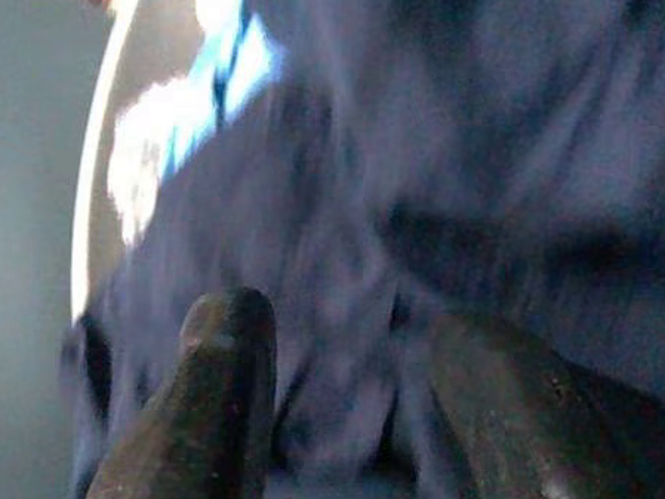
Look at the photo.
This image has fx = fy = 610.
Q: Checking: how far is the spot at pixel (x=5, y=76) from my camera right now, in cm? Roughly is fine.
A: 33cm
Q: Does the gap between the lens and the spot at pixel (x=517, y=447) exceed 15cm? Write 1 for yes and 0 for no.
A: 0
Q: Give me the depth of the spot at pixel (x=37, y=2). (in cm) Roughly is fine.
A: 37cm
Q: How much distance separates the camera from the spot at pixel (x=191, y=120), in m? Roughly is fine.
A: 0.20m
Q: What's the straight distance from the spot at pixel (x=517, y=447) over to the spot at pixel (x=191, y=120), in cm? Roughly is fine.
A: 16cm
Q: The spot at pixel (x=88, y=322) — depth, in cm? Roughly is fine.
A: 21cm
